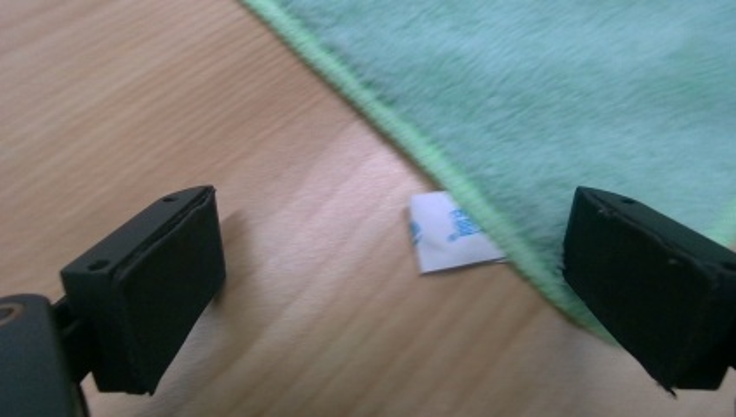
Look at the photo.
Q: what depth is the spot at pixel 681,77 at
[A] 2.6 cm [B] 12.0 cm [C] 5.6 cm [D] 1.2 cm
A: [B]
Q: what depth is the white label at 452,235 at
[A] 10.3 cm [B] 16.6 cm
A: [A]
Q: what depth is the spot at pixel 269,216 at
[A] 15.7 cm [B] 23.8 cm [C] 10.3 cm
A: [C]
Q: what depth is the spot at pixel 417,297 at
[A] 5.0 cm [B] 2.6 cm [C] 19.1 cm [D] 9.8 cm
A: [D]
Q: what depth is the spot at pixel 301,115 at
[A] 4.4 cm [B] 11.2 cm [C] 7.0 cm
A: [B]
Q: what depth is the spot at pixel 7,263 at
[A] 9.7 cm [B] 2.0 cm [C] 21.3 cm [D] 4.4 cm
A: [A]
